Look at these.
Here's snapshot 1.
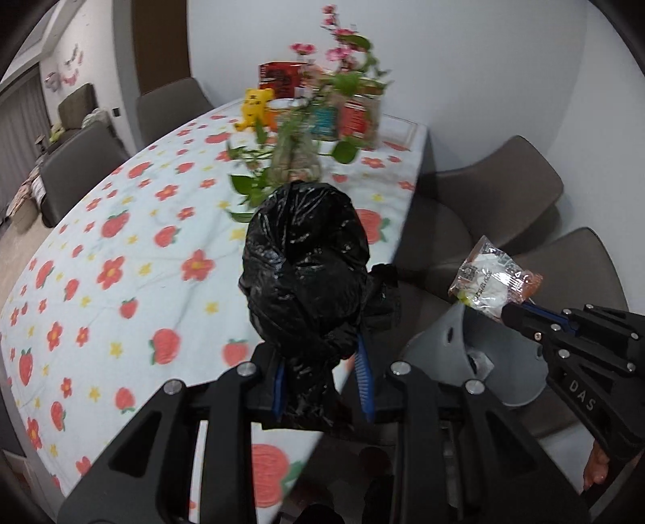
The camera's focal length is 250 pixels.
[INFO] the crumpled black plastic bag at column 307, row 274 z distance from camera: 3.5 inches
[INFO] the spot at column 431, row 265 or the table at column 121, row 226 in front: The table at column 121, row 226
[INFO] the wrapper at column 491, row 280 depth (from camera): 5.9 inches
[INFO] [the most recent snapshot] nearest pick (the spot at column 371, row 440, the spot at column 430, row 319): The spot at column 371, row 440
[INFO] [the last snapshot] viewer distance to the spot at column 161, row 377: 8.7 inches
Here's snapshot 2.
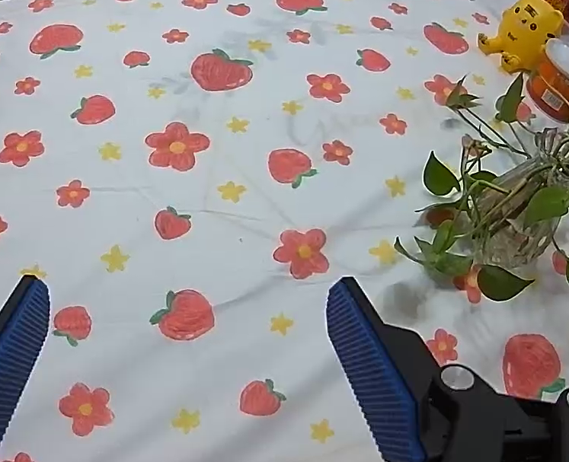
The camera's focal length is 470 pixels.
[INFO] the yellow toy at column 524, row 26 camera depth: 24.1 inches
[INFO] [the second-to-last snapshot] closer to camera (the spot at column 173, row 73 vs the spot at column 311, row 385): The spot at column 311, row 385
